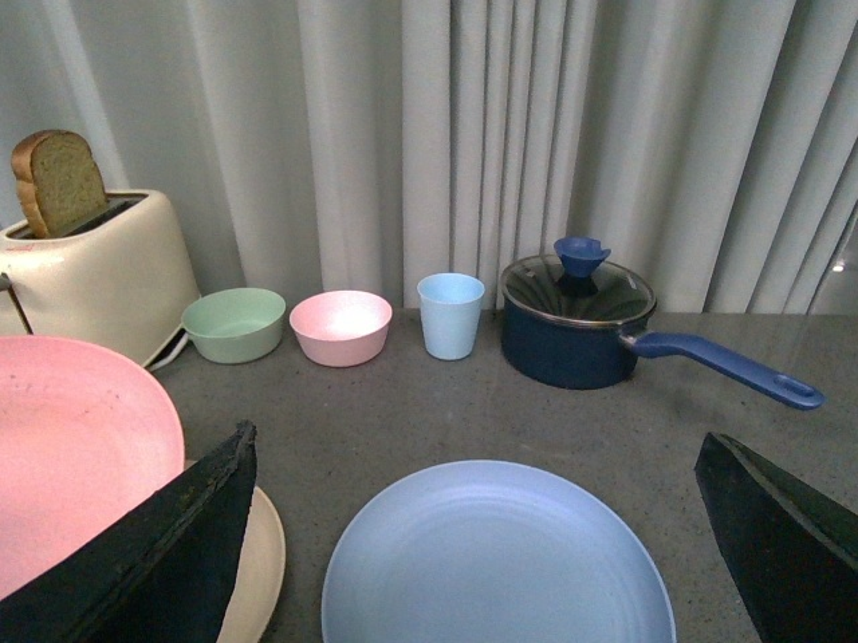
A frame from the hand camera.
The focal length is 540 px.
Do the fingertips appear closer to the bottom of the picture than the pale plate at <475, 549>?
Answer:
no
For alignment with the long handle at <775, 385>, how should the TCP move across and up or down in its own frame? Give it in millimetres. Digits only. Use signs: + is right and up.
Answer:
+271, -185
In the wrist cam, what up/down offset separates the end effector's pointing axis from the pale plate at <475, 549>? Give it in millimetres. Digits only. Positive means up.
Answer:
-269
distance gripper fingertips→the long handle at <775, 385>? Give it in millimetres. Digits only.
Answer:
427
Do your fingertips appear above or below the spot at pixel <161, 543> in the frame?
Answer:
above
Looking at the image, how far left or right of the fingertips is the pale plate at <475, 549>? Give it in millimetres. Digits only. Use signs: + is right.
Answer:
+25
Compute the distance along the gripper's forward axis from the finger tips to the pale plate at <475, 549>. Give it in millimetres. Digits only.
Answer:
183
